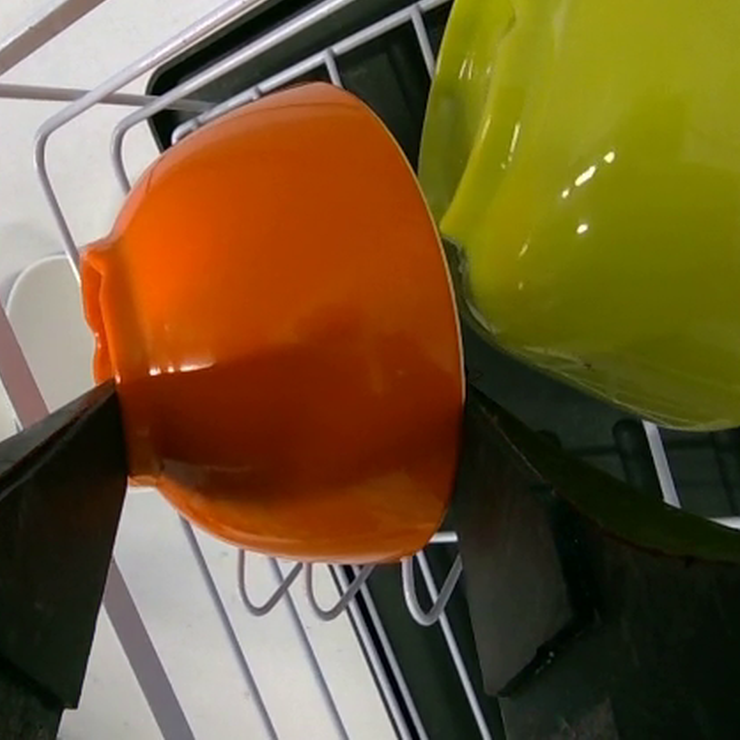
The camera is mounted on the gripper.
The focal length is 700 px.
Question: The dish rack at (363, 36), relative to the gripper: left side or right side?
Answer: right

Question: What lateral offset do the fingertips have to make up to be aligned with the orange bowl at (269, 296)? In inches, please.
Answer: left 0.1

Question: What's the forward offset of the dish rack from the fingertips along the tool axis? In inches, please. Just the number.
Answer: 4.7

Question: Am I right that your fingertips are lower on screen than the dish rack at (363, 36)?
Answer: yes

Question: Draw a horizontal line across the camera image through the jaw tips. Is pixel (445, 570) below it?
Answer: yes

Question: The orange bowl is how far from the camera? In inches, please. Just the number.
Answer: 4.9

